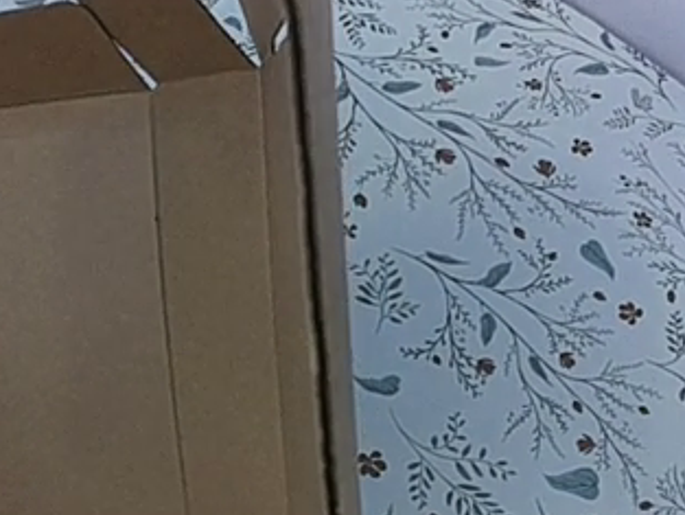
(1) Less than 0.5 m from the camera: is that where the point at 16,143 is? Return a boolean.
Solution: True
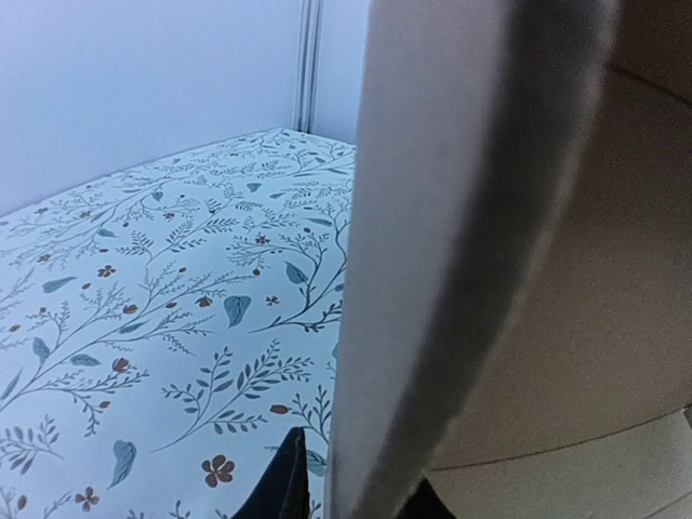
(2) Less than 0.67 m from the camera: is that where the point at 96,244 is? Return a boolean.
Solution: True
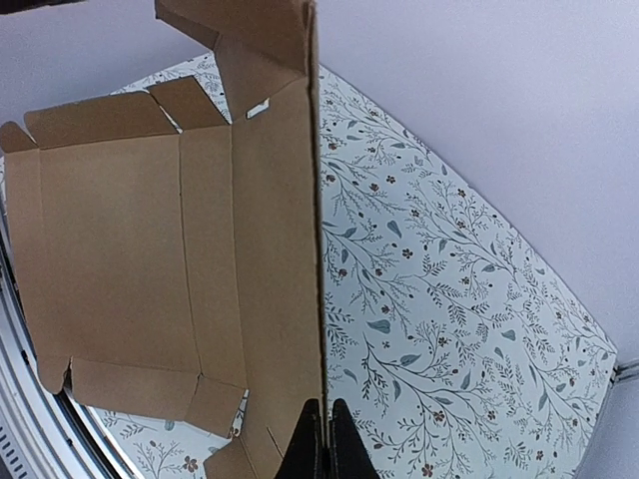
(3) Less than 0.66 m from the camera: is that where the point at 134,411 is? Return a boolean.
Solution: True
